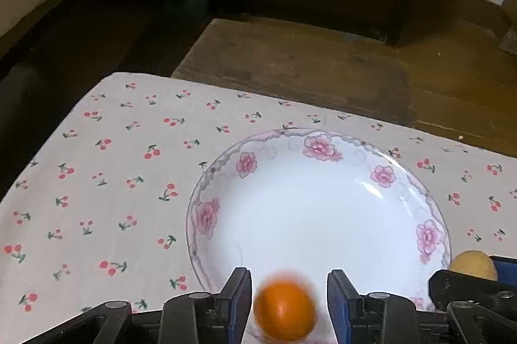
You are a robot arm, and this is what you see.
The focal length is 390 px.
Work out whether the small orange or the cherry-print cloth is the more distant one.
The cherry-print cloth is more distant.
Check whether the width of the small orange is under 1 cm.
No
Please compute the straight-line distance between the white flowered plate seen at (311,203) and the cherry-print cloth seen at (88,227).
It comes to 17.3 cm.
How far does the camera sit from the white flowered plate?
I'd say 30.1 cm.
